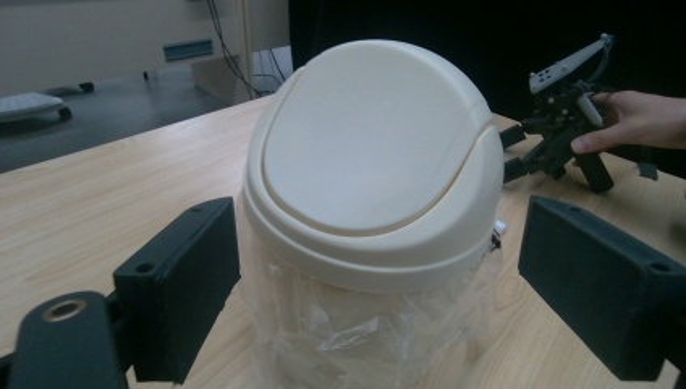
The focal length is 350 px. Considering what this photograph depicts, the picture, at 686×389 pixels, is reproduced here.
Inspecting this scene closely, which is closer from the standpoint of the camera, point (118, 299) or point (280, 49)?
point (118, 299)

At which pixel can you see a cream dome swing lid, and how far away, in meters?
[364, 146], 0.156 meters

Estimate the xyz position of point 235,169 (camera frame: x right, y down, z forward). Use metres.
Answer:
(-0.129, -0.030, 0.420)

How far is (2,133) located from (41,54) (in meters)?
0.613

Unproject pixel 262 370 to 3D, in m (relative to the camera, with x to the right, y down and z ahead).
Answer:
(-0.055, 0.119, 0.238)

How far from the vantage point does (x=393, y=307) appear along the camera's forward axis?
155mm

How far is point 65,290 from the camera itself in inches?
10.74

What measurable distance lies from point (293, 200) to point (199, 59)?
1640 millimetres

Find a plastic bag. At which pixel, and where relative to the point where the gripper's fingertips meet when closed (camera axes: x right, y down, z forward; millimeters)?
[348,341], offset (-7, 60, 49)

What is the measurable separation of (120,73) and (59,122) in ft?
1.795

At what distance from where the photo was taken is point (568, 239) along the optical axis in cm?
8.0

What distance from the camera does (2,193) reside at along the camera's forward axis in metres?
0.355

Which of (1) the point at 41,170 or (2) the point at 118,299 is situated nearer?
(2) the point at 118,299

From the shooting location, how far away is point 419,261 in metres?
0.145

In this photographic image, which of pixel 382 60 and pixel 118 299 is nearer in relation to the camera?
pixel 118 299

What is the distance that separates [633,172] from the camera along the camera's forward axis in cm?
49.2

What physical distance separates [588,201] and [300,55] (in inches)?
56.81

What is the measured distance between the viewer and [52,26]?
114.4 centimetres

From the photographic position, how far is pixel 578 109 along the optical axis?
1.275 feet
